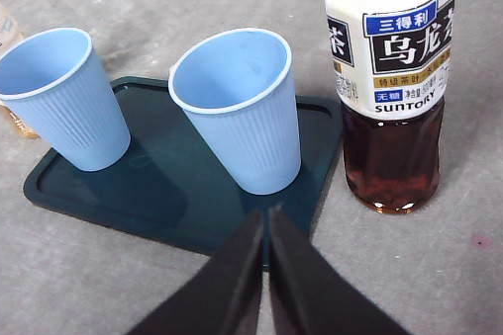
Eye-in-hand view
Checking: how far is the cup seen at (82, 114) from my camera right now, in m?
About 0.348 m from the camera.

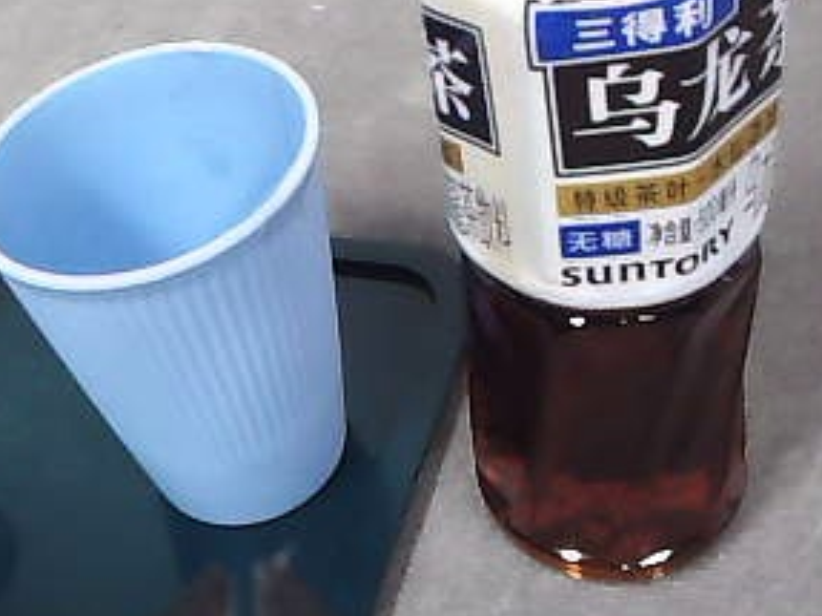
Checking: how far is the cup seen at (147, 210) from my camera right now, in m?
About 0.335 m from the camera.

